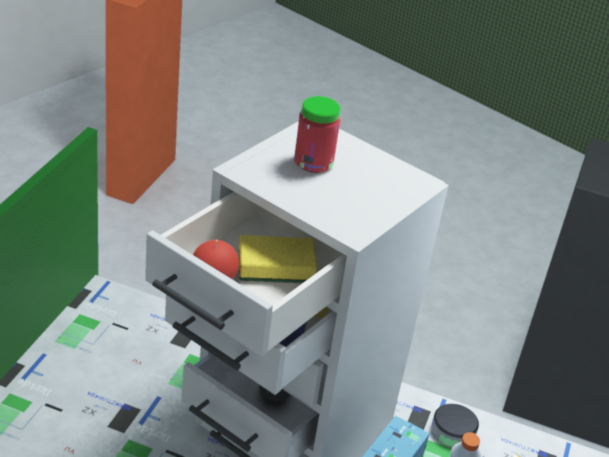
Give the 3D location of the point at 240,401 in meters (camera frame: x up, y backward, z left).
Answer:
(-0.275, -1.652, 0.102)

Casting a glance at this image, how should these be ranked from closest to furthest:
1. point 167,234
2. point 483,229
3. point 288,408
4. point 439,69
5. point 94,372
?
point 167,234 → point 288,408 → point 94,372 → point 483,229 → point 439,69

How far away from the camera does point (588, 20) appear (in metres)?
4.30

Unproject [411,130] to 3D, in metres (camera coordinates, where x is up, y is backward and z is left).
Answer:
(0.429, -4.570, -0.469)

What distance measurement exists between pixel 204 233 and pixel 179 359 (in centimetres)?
52.7

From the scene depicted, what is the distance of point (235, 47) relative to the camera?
5005 mm

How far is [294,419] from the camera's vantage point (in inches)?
68.87

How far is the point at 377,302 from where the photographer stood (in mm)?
1580

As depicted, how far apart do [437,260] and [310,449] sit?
2.21 m

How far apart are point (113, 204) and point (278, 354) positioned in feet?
8.38

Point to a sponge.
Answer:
(276, 259)

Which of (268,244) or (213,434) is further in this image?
(213,434)

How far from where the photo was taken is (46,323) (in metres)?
2.03

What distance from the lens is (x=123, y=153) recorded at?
378.9 cm

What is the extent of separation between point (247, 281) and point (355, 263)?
6.75 inches

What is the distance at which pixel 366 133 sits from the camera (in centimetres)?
450.8

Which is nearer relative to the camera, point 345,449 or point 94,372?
point 345,449

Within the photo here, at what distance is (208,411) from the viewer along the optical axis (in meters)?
1.72
